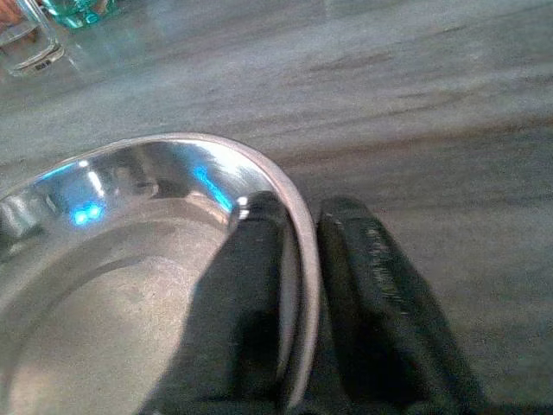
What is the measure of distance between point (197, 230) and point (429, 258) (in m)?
0.10

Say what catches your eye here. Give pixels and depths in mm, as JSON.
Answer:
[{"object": "steel bowl", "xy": [121, 294], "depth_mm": 143}]

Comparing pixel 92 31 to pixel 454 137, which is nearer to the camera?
pixel 454 137

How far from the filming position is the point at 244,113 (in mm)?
183

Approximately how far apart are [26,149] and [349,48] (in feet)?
0.71

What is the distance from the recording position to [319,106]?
169 millimetres

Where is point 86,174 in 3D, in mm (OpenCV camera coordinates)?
(-91, -13, 165)

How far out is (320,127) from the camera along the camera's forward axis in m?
0.16

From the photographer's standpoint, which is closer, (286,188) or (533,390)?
(533,390)

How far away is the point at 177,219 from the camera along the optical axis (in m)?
0.16

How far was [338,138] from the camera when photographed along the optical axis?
0.488 feet

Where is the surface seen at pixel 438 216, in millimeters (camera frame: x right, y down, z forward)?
(50, 5, 109)

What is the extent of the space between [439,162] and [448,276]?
47 mm

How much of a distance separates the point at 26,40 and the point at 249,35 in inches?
9.18

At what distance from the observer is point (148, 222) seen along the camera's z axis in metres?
0.16

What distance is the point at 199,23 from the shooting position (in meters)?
0.31

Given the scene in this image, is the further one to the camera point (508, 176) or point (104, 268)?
point (104, 268)

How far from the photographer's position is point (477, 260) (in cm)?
9.6
